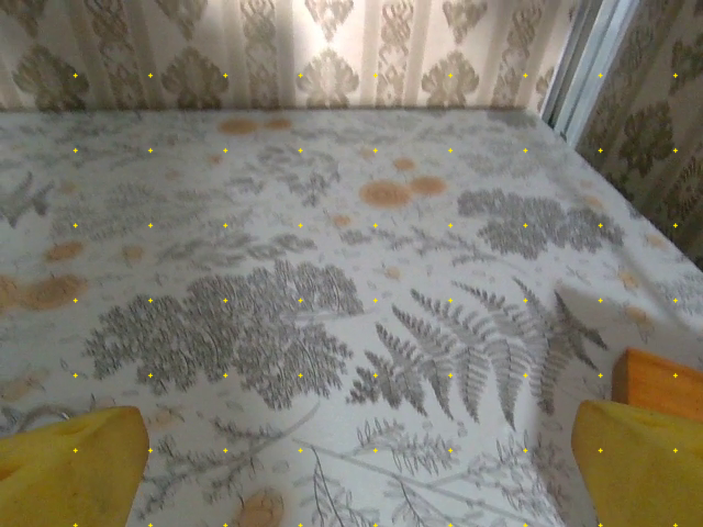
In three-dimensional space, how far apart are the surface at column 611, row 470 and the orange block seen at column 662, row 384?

The estimated distance from the orange block seen at column 662, row 384 to the surface at column 611, row 470 is 16.7 cm.

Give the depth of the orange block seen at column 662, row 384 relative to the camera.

Looking through the camera, the orange block seen at column 662, row 384 is about 21.1 cm away.

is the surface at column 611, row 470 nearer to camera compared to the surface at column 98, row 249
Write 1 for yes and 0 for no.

1

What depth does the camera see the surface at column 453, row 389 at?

The surface at column 453, row 389 is at a depth of 22.5 cm.

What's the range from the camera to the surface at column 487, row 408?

Measured from the camera, the surface at column 487, row 408 is 21.7 cm away.

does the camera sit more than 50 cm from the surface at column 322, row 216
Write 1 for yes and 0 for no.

0

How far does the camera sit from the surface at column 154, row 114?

The surface at column 154, row 114 is at a depth of 44.4 cm.

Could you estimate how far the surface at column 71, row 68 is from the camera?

From where the picture was taken, the surface at column 71, row 68 is about 42.9 cm away.

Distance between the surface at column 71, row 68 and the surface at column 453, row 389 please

A string stretched from the surface at column 71, row 68 to the surface at column 453, row 389 would measure 47.4 cm.

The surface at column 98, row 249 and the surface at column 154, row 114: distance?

Measured in 3D, the distance from the surface at column 98, row 249 to the surface at column 154, row 114 is 21.6 cm.

